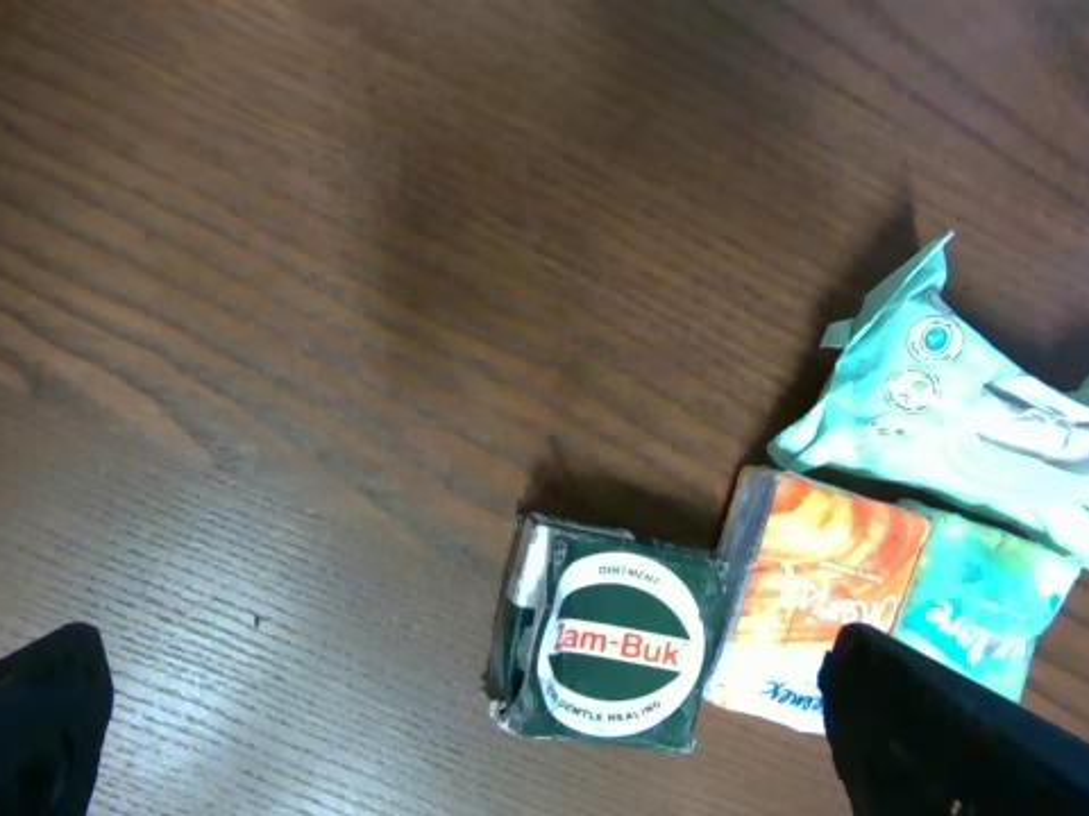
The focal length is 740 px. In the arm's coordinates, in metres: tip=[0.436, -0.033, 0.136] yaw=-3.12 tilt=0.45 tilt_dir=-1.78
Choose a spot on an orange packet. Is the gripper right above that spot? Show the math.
Orange packet: pixel (829, 581)
Where the gripper would land: (407, 504)
Gap right in the picture ≈ 0.126 m
Gap up in the picture ≈ -0.020 m
Picture right, in the arm's axes = (cos(yaw), sin(yaw)) = (cos(-3.12), sin(-3.12)) = (-1.000, -0.022)
Picture up, in the arm's axes = (-sin(yaw), cos(yaw)) = (0.022, -1.000)
Move = gap right * picture right + gap up * picture up = 0.126 * (-1.000, -0.022) + (-0.020) * (0.022, -1.000) = (-0.126, 0.017) m
New position = tip + move = (0.436, -0.033) + (-0.126, 0.017) = (0.310, -0.016) m
Distance to move = sqrt((-0.126)^2 + 0.017^2) = 0.127 m
Lined up (within 0.02 m)? 0.127 >= 0.02, so no
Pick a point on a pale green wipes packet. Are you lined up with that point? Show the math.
Pale green wipes packet: pixel (935, 420)
Where the gripper would land: (407, 504)
Gap right in the picture ≈ 0.151 m
Gap up in the picture ≈ 0.030 m
Picture right, in the arm's axes = (cos(yaw), sin(yaw)) = (cos(-3.12), sin(-3.12)) = (-1.000, -0.022)
Picture up, in the arm's axes = (-sin(yaw), cos(yaw)) = (0.022, -1.000)
Move = gap right * picture right + gap up * picture up = 0.151 * (-1.000, -0.022) + 0.030 * (0.022, -1.000) = (-0.150, -0.033) m
New position = tip + move = (0.436, -0.033) + (-0.150, -0.033) = (0.286, -0.066) m
Distance to move = sqrt((-0.150)^2 + (-0.033)^2) = 0.154 m
Lined up (within 0.02 m)? 0.154 >= 0.02, so no
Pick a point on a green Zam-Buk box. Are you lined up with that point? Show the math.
Green Zam-Buk box: pixel (613, 622)
Where the gripper would land: (407, 504)
Gap right in the picture ≈ 0.059 m
Gap up in the picture ≈ -0.030 m
Picture right, in the arm's axes = (cos(yaw), sin(yaw)) = (cos(-3.12), sin(-3.12)) = (-1.000, -0.022)
Picture up, in the arm's axes = (-sin(yaw), cos(yaw)) = (0.022, -1.000)
Move = gap right * picture right + gap up * picture up = 0.059 * (-1.000, -0.022) + (-0.030) * (0.022, -1.000) = (-0.060, 0.029) m
New position = tip + move = (0.436, -0.033) + (-0.060, 0.029) = (0.376, -0.004) m
Distance to move = sqrt((-0.060)^2 + 0.029^2) = 0.067 m
Lined up (within 0.02 m)? 0.067 >= 0.02, so no
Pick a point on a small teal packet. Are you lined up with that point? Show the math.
Small teal packet: pixel (990, 579)
Where the gripper would land: (407, 504)
Gap right in the picture ≈ 0.173 m
Gap up in the picture ≈ -0.018 m
Picture right, in the arm's axes = (cos(yaw), sin(yaw)) = (cos(-3.12), sin(-3.12)) = (-1.000, -0.022)
Picture up, in the arm's axes = (-sin(yaw), cos(yaw)) = (0.022, -1.000)
Move = gap right * picture right + gap up * picture up = 0.173 * (-1.000, -0.022) + (-0.018) * (0.022, -1.000) = (-0.173, 0.014) m
New position = tip + move = (0.436, -0.033) + (-0.173, 0.014) = (0.263, -0.019) m
Distance to move = sqrt((-0.173)^2 + 0.014^2) = 0.174 m
Lined up (within 0.02 m)? 0.174 >= 0.02, so no
